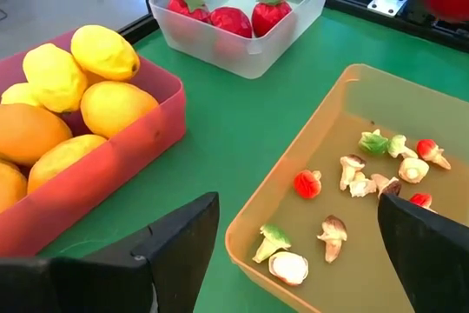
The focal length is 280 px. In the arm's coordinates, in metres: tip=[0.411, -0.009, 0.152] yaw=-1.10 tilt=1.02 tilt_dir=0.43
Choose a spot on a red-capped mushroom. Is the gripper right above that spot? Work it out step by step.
Red-capped mushroom: at (307, 183)
Where the gripper would land: (271, 283)
Error right in the picture: about 0.038 m
Error up in the picture: about 0.099 m
Picture right, in the arm's axes = (cos(yaw), sin(yaw)) = (cos(-1.10), sin(-1.10)) = (0.454, -0.891)
Picture up, in the arm's axes = (-sin(yaw), cos(yaw)) = (0.891, 0.454)
Move = error right * picture right + error up * picture up = 0.038 * (0.454, -0.891) + 0.099 * (0.891, 0.454) = (0.105, 0.011) m
Target = tip + move = (0.411, -0.009) + (0.105, 0.011) = (0.516, 0.002) m
Distance to move = sqrt(0.105^2 + 0.011^2) = 0.106 m
Lined up (within 0.02 m)? 0.106 >= 0.02, so no
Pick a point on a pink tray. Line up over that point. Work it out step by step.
Pink tray: at (33, 222)
Where the gripper would land: (271, 283)
Error right in the picture: about -0.192 m
Error up in the picture: about 0.047 m
Picture right, in the arm's axes = (cos(yaw), sin(yaw)) = (cos(-1.10), sin(-1.10)) = (0.454, -0.891)
Picture up, in the arm's axes = (-sin(yaw), cos(yaw)) = (0.891, 0.454)
Move = error right * picture right + error up * picture up = -0.192 * (0.454, -0.891) + 0.047 * (0.891, 0.454) = (-0.045, 0.192) m
Target = tip + move = (0.411, -0.009) + (-0.045, 0.192) = (0.366, 0.183) m
Distance to move = sqrt((-0.045)^2 + 0.192^2) = 0.197 m
Lined up to begin with (within 0.02 m)? 0.197 >= 0.02, so no
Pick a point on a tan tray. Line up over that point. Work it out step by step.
Tan tray: at (373, 101)
Where the gripper would land: (271, 283)
Error right in the picture: about 0.123 m
Error up in the picture: about 0.206 m
Picture right, in the arm's axes = (cos(yaw), sin(yaw)) = (cos(-1.10), sin(-1.10)) = (0.454, -0.891)
Picture up, in the arm's axes = (-sin(yaw), cos(yaw)) = (0.891, 0.454)
Move = error right * picture right + error up * picture up = 0.123 * (0.454, -0.891) + 0.206 * (0.891, 0.454) = (0.239, -0.016) m
Target = tip + move = (0.411, -0.009) + (0.239, -0.016) = (0.650, -0.025) m
Distance to move = sqrt(0.239^2 + (-0.016)^2) = 0.240 m
Lined up to begin with (within 0.02 m)? 0.240 >= 0.02, so no
